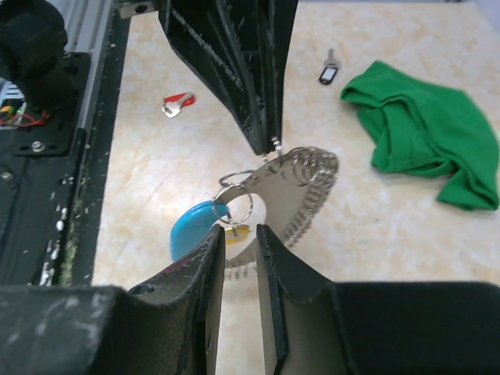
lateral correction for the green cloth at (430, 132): Right.
